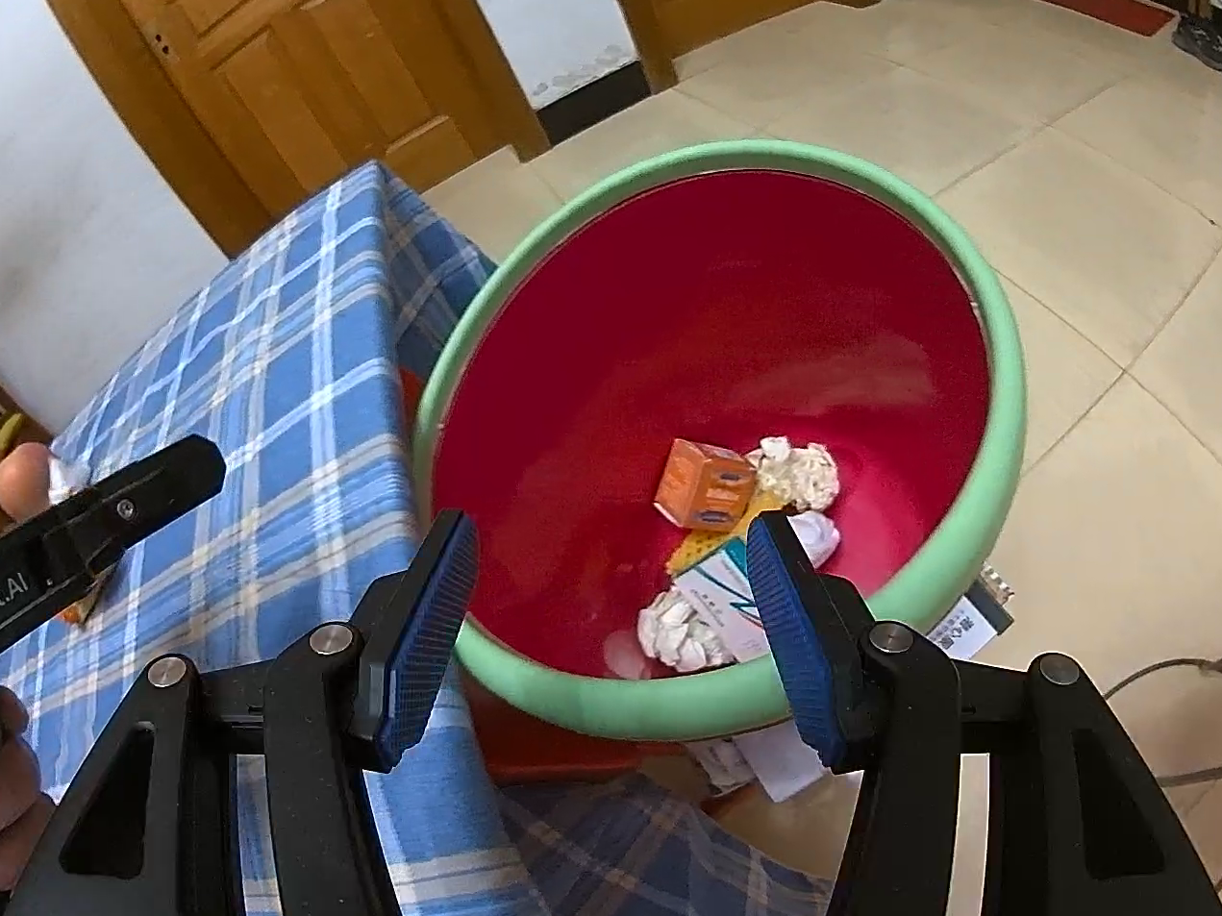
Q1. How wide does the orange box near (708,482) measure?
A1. Probably around 5.9 cm.

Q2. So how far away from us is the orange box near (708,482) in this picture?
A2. The orange box near (708,482) sits about 36.9 cm away.

